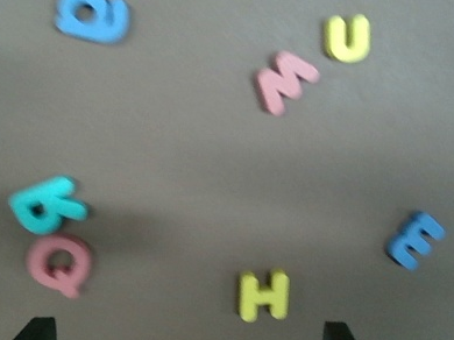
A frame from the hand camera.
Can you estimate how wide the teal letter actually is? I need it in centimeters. 3.0 centimeters
